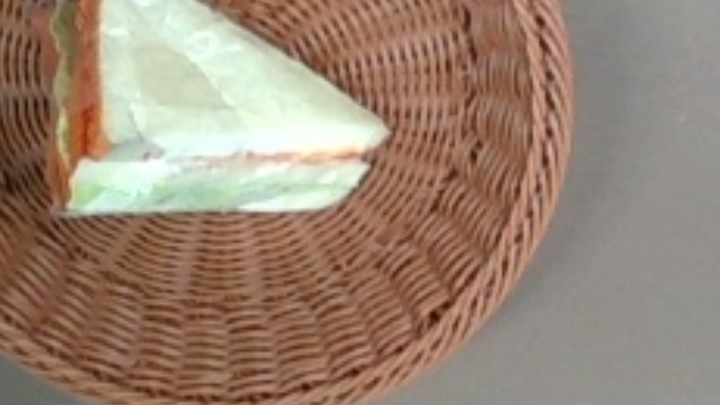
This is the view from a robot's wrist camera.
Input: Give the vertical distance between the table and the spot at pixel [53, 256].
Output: 0.7 inches
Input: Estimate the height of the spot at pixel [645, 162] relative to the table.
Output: 0.0 inches
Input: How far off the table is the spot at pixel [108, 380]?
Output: 1.9 inches
